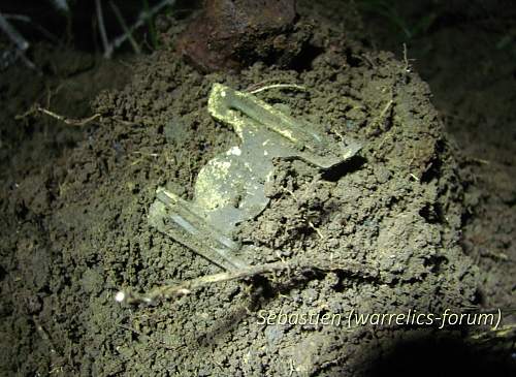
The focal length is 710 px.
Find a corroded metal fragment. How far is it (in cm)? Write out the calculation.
Pixel: (240, 175)
Edge pixels: (179, 241), (294, 119)
Size in the image = sqrt((294 - 179)^2 + (241 - 119)^2) = 168 px
Real size: about 5.6 cm
Depth = focal length * real size / size in the image = 710 * 5.6 / 168 = 23.7 cm
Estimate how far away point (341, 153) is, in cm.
23.6
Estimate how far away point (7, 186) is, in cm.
27.7
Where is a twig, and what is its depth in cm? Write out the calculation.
Pixel: (243, 275)
Edge pixels: (115, 295), (373, 269)
Size in the image = sqrt((373 - 115)^2 + (295 - 269)^2) = 259 px
Real size: about 8.3 cm
Depth = focal length * real size / size in the image = 710 * 8.3 / 259 = 22.8 cm
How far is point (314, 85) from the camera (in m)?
0.255
